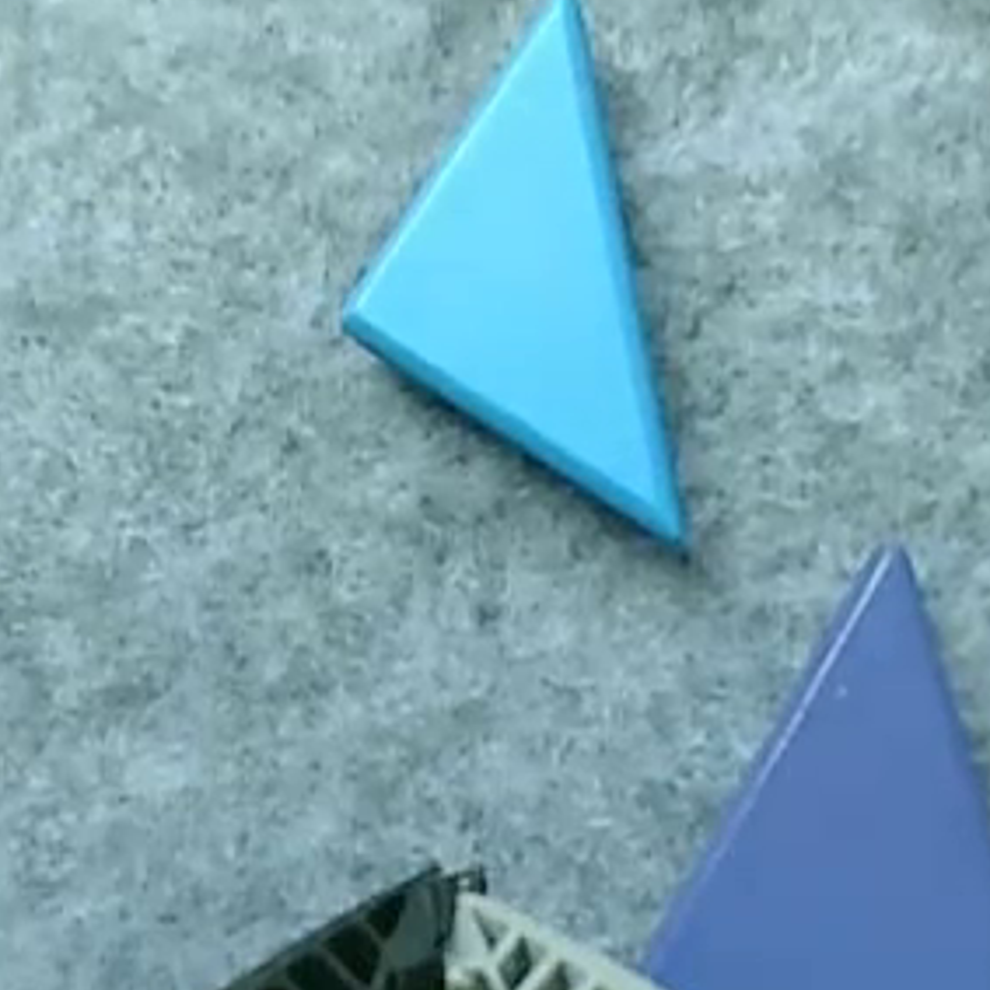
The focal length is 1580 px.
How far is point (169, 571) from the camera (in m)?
0.142
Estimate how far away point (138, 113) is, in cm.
14.6
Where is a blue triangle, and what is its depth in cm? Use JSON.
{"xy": [495, 302], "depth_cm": 12.8}
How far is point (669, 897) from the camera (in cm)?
13.3
